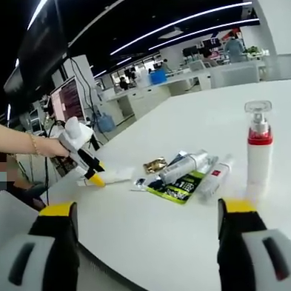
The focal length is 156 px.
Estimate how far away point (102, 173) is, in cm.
44.2
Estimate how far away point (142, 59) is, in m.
5.177
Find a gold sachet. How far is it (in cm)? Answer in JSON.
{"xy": [154, 166], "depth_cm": 43.1}
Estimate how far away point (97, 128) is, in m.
3.786
